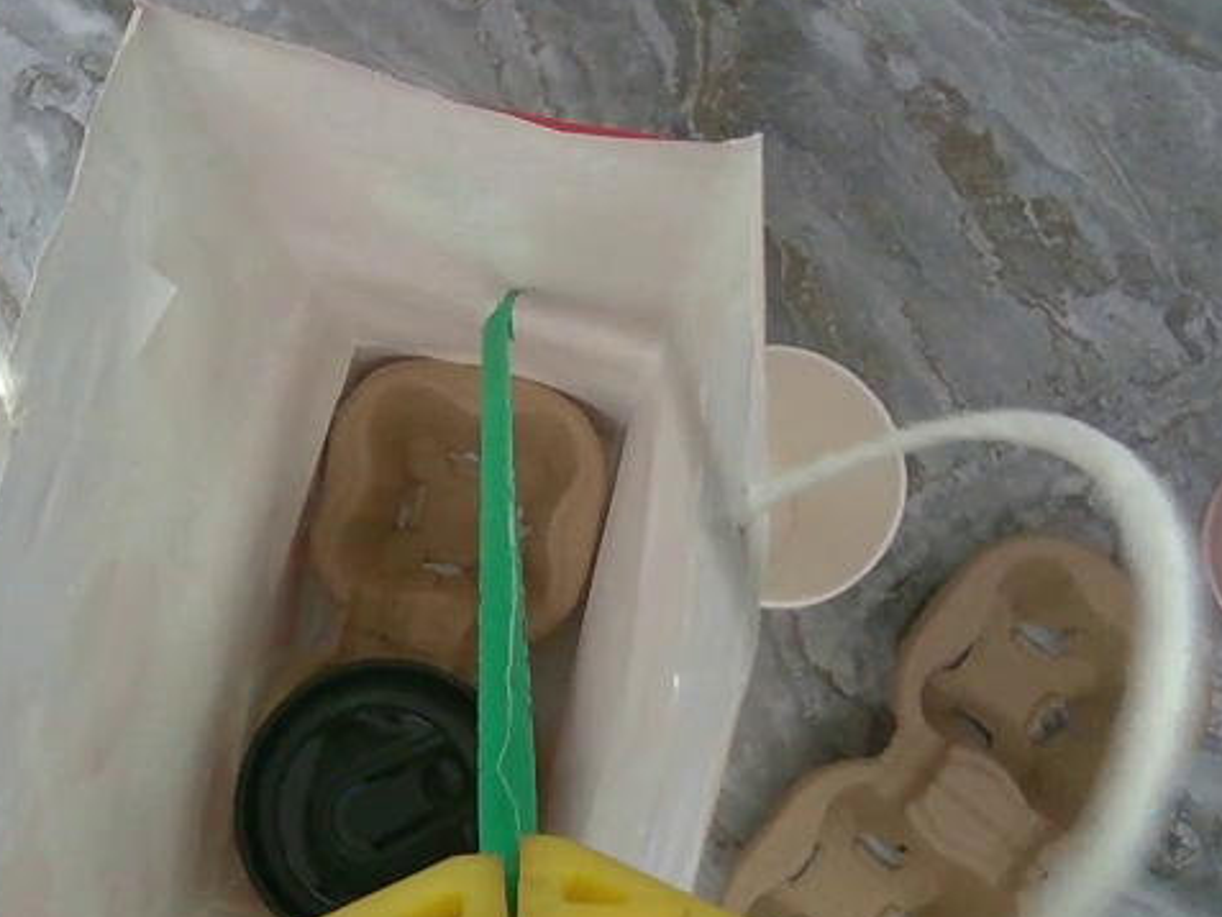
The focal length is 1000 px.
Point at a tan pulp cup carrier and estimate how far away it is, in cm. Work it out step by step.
Location: (895, 861)
Edge pixels: (894, 716), (1059, 838)
Span in the image = sqrt((1059 - 894)**2 + (838 - 716)**2) = 205 px
True span ~ 7.6 cm
Distance from the camera = focal length * true span / span in the image = 1000 * 7.6 / 205 = 37.1 cm
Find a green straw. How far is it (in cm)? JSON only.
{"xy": [508, 792], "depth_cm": 10.0}
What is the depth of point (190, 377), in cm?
24.3
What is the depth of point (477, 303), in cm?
29.4
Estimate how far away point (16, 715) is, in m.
0.197
